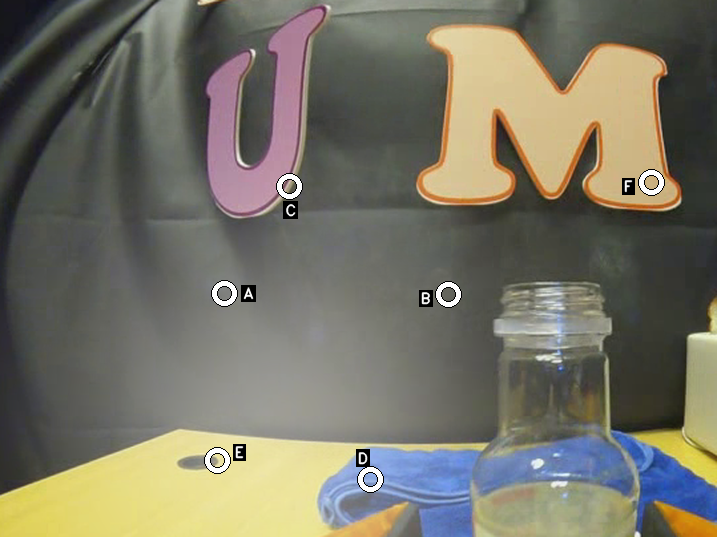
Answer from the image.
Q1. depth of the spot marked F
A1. 435 mm

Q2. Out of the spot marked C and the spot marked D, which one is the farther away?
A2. The spot marked C

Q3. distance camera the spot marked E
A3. 471 mm

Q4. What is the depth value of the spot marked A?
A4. 569 mm

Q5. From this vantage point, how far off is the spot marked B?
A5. 493 mm

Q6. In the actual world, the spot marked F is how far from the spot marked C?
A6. 441 mm

